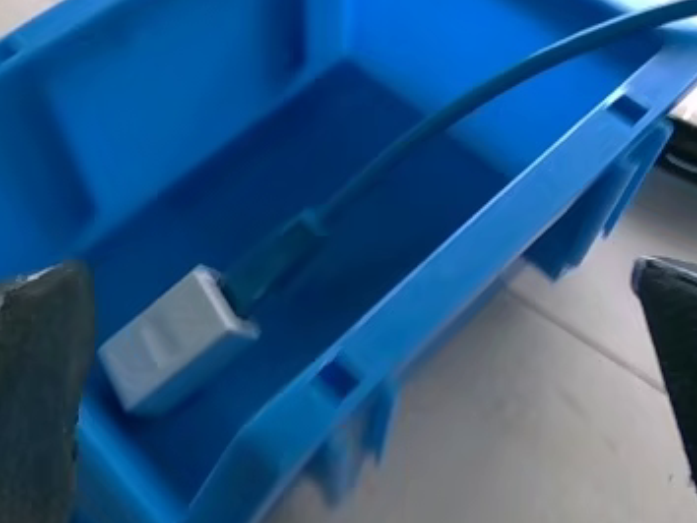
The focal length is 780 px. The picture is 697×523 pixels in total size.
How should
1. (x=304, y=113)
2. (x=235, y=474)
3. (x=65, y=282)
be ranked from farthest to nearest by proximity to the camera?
(x=304, y=113), (x=235, y=474), (x=65, y=282)

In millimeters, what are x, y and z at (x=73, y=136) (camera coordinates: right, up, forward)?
(-71, 32, 194)

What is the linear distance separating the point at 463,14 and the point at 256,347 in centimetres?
11.0

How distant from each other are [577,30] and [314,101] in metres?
0.090

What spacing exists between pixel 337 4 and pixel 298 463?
6.50 inches

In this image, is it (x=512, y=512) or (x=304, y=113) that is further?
(x=304, y=113)

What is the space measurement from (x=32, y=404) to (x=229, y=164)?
0.169 m

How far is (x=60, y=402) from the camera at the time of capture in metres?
0.085

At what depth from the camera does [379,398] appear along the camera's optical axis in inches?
5.88

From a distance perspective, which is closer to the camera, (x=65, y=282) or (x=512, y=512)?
(x=65, y=282)

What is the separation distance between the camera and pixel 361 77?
10.33 inches

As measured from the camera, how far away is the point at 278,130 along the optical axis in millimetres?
248

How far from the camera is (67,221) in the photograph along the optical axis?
20.9 centimetres

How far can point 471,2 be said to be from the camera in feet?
0.711

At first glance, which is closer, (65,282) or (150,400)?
(65,282)

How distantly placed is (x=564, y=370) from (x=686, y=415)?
11.9cm

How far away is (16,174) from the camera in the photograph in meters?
0.186

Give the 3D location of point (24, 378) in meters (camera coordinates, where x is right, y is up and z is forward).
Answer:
(-0.032, -0.012, 0.075)

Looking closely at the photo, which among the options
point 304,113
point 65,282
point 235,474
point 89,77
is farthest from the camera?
point 304,113

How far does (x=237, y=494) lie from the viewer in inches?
5.13

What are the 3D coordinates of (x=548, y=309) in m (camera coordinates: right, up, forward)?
(0.055, -0.013, 0.222)

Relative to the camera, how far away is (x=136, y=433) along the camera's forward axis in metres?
0.195
